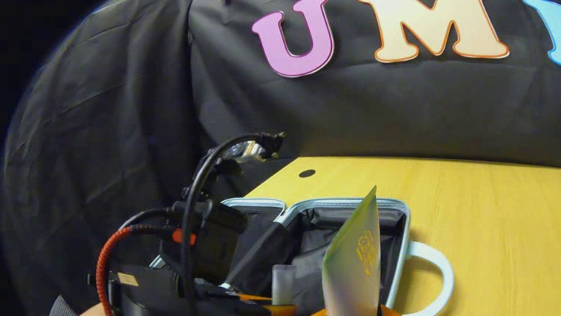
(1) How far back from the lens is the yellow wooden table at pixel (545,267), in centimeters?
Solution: Looks like 14.8 cm.
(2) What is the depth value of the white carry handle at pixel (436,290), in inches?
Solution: 9.2 in.
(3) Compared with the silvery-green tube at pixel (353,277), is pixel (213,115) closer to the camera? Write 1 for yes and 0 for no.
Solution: 0
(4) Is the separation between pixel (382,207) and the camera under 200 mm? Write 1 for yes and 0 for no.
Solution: 0
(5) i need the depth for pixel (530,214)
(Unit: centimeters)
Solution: Roughly 26.5 cm from the viewpoint.
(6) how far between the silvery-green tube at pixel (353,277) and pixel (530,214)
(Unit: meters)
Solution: Approximately 0.500 m.
